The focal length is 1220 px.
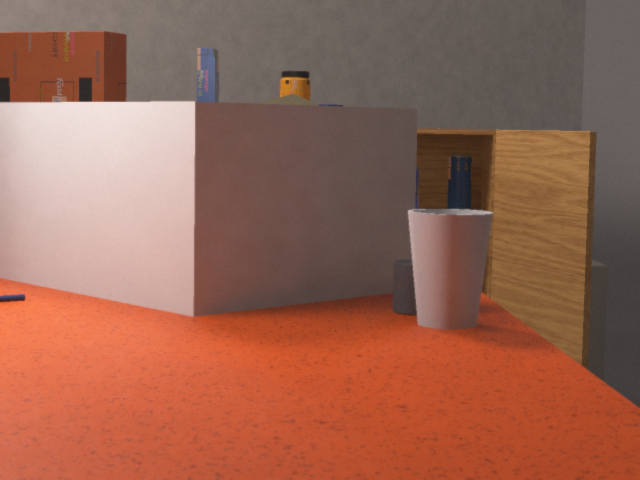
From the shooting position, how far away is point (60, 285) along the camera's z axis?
3.657 feet

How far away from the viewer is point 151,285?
101.2 centimetres

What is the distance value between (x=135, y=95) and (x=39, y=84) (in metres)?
3.05

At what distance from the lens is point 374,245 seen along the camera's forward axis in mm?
1111

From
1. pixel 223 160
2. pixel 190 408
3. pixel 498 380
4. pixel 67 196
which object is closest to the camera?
pixel 190 408

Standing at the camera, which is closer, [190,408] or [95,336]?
[190,408]

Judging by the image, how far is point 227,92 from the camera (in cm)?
485.9

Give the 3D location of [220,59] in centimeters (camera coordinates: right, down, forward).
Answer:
(-39.2, -71.1, 482.3)

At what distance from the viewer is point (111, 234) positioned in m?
1.05

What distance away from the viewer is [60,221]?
3.639ft

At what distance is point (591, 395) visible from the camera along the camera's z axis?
70.7 centimetres

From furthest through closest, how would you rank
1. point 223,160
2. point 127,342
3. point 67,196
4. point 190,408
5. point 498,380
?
point 67,196 → point 223,160 → point 127,342 → point 498,380 → point 190,408

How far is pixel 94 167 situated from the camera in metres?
1.06

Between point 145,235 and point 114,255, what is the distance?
50 millimetres

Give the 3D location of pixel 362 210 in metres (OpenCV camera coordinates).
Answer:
(0.038, -0.026, 1.096)

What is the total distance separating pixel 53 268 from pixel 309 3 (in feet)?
13.51

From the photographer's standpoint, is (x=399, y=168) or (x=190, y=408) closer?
(x=190, y=408)

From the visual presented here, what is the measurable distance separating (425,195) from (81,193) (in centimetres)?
190.8

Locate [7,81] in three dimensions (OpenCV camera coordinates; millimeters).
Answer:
(-402, -204, 1576)

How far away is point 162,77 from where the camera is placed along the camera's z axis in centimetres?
464.8

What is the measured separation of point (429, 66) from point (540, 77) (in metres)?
0.82

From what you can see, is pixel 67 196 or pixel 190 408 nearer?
pixel 190 408

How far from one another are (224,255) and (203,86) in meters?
1.79
